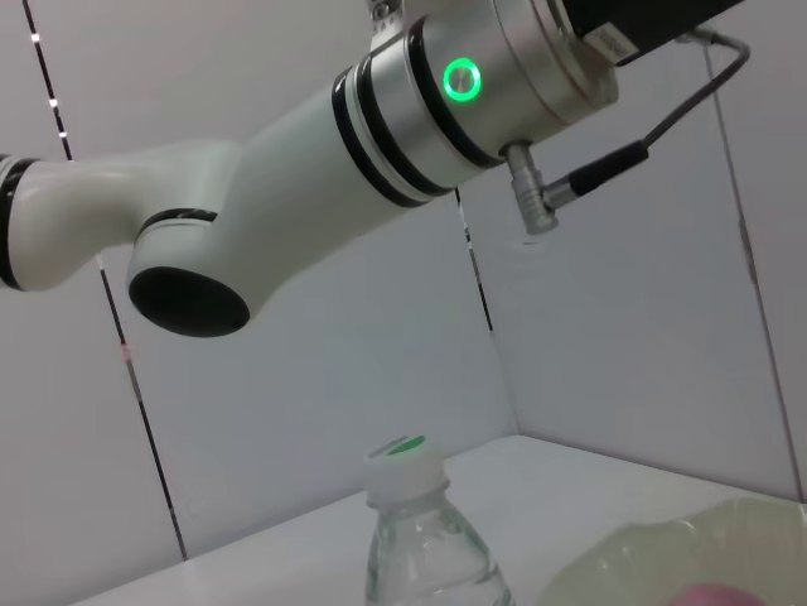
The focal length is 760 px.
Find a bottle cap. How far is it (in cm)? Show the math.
Pixel: (405, 470)
Edges: (367, 477), (442, 460)
Size in the image = √((442 − 367)² + (477 − 460)²) = 77 px
True size ≈ 2.9 cm
Distance from the camera = focal length × true size ÷ size in the image = 760 × 2.9 ÷ 77 = 28.6 cm
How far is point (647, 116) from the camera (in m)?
0.611
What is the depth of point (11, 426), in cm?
73.9
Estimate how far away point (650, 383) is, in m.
0.696
